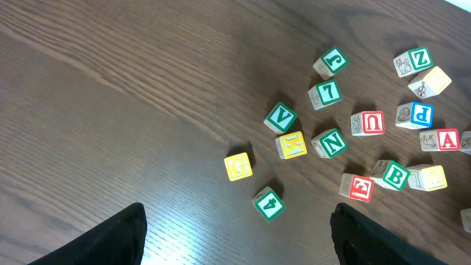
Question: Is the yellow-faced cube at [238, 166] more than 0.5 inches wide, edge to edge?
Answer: Yes.

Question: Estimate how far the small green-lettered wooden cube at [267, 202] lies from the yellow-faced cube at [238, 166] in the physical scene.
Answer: 2.3 inches.

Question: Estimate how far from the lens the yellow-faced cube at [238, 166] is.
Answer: 11.9 inches.

